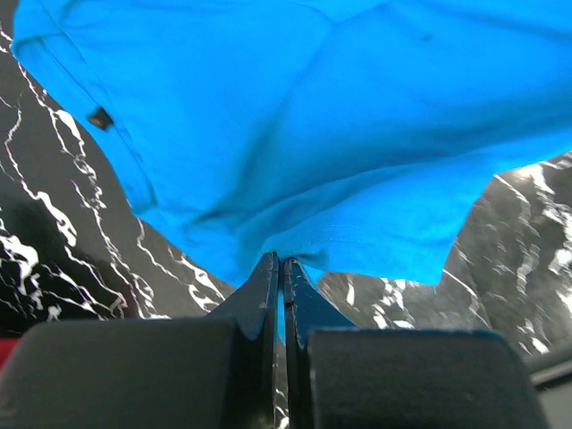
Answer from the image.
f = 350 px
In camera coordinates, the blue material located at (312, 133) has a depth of 26.6 cm.
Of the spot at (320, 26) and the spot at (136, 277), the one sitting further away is the spot at (136, 277).
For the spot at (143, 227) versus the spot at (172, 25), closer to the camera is the spot at (172, 25).
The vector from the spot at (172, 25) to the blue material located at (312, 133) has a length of 13.0 cm.
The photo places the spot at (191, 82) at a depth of 26.4 cm.
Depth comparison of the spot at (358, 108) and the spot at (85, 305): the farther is the spot at (85, 305).
